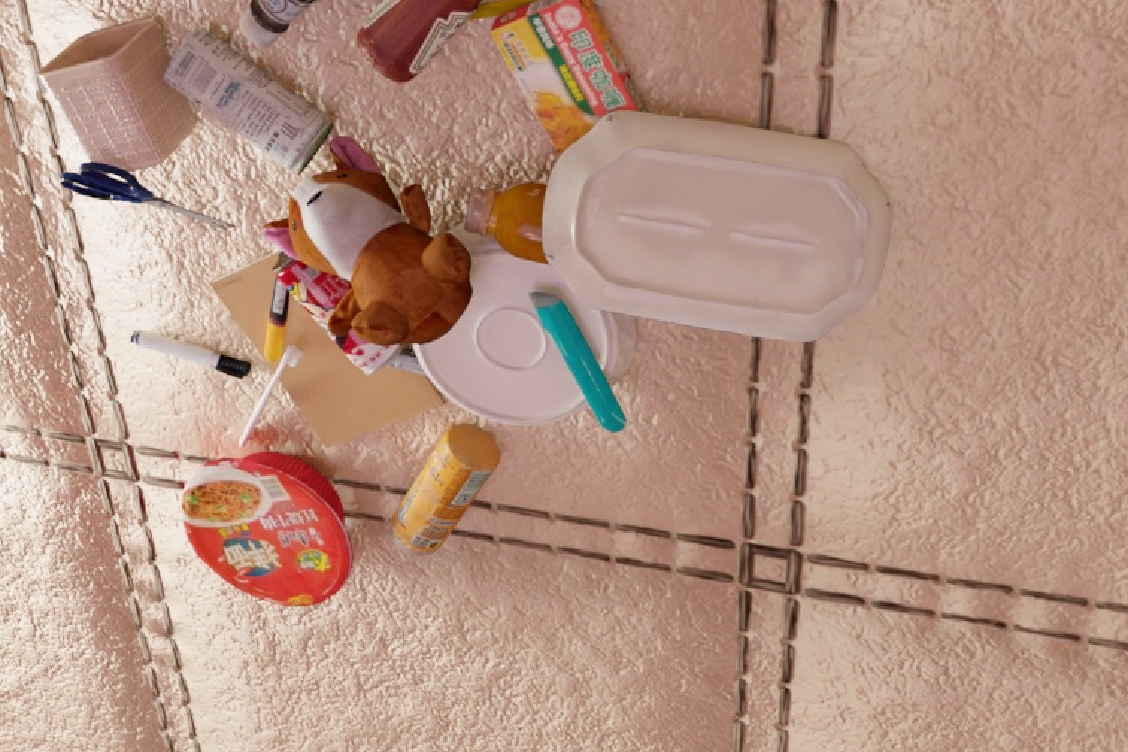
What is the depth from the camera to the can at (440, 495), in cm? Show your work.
Opposite edges: (484, 428), (404, 546)
Real span parallel to the image plane ≈ 13.9 cm
Span in pixels = sqrt((484 - 404)^2 + (546 - 428)^2) = 143 px
Focal length ≈ 1370 px
Depth = focal length * real span / span in pixels = 1370 * 13.9 / 143 = 133.2 cm
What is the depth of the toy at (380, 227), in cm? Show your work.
Opposite edges: (330, 142), (460, 318)
Real span parallel to the image plane ≈ 18.5 cm
Span in pixels = sqrt((460 - 330)^2 + (318 - 142)^2) = 219 px
Depth = focal length * real span / span in pixels = 1370 * 18.5 / 219 = 115.7 cm
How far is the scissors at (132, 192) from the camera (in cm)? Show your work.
Opposite edges: (61, 184), (233, 225)
Real span parallel to the image plane ≈ 16.3 cm
Span in pixels = sqrt((233 - 61)^2 + (225 - 184)^2) = 177 px
Depth = focal length * real span / span in pixels = 1370 * 16.3 / 177 = 126.2 cm
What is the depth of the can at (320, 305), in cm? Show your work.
Opposite edges: (277, 265), (418, 369)
Real span parallel to the image plane ≈ 16.1 cm
Span in pixels = sqrt((418 - 277)^2 + (369 - 265)^2) = 175 px
Depth = focal length * real span / span in pixels = 1370 * 16.1 / 175 = 126.0 cm
